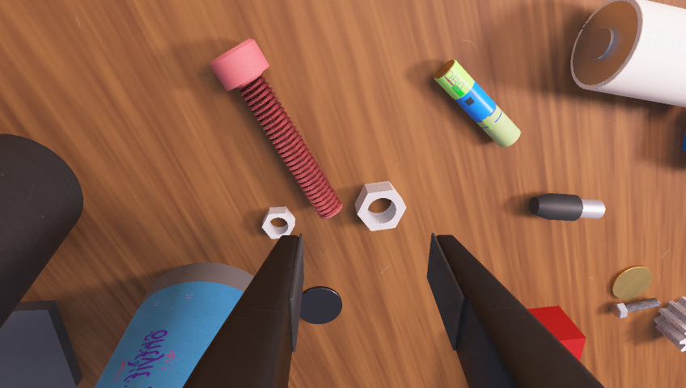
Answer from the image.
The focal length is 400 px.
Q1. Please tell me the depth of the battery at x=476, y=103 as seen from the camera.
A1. 0.159 m

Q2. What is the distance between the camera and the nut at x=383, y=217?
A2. 0.184 m

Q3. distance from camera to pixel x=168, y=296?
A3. 0.170 m

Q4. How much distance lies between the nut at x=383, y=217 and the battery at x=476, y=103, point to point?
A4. 0.063 m

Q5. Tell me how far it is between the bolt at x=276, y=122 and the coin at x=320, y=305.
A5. 0.102 m

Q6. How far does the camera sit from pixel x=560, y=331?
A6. 0.207 m

